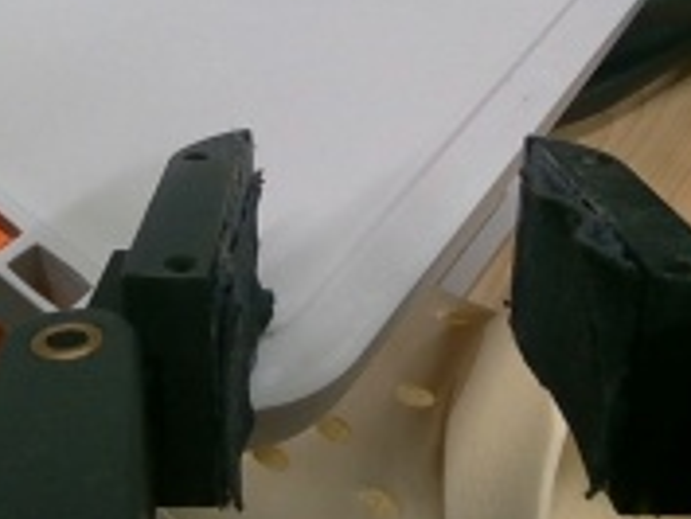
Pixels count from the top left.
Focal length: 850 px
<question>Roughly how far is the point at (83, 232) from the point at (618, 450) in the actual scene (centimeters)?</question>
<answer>Around 6.6 centimetres.</answer>
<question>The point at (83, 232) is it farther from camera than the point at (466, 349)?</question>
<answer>No.</answer>
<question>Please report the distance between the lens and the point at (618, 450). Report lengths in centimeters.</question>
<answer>Around 8.1 centimetres.</answer>
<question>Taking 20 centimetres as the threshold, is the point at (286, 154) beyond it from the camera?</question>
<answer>No.</answer>
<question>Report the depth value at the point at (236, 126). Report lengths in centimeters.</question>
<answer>Around 12.9 centimetres.</answer>
